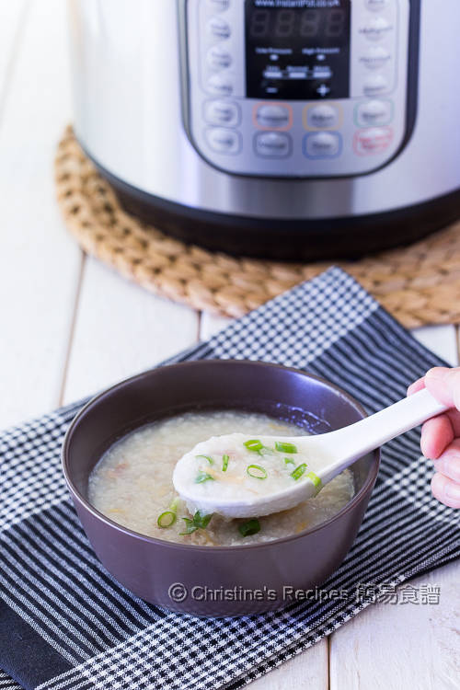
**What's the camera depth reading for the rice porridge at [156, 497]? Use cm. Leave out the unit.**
69.4

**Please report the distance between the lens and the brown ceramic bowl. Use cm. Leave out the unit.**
63.7

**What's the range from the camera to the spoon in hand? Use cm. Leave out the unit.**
68.3

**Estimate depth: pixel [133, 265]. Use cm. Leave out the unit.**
96.5

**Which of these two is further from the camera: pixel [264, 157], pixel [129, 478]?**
pixel [264, 157]

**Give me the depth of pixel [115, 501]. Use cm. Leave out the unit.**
69.4

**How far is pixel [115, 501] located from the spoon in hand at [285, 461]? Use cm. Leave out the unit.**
8.1

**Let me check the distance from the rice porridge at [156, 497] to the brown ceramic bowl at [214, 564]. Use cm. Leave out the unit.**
6.7

